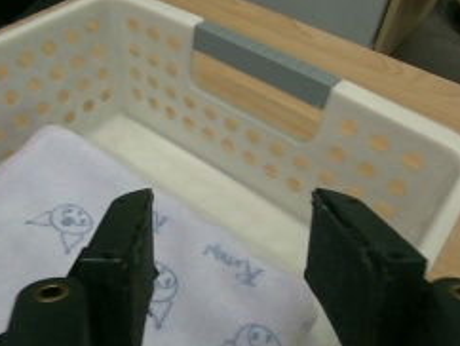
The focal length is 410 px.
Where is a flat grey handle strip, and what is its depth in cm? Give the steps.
Pixel: (267, 61)
Edge pixels: (257, 77), (271, 48)
Size in the image = sqrt((271 - 257)^2 + (77 - 48)^2) = 32 px
Real size ≈ 1.5 cm
Distance from the camera = focal length * real size / size in the image = 410 * 1.5 / 32 = 19.2 cm
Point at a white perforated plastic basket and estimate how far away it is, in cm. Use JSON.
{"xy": [403, 147], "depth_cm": 16.9}
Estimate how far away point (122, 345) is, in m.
0.08
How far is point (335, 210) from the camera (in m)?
0.09
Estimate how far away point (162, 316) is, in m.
0.17
